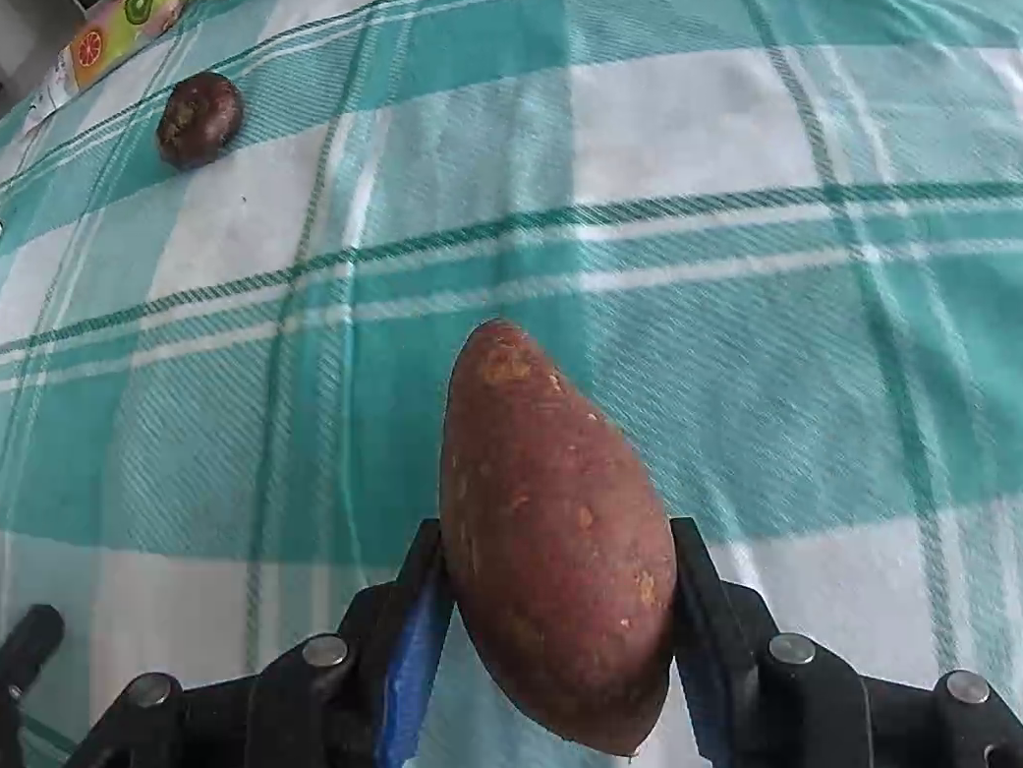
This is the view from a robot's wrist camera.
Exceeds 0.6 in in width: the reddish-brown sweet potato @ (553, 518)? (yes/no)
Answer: yes
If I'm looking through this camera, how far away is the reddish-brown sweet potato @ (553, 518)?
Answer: 3.5 in
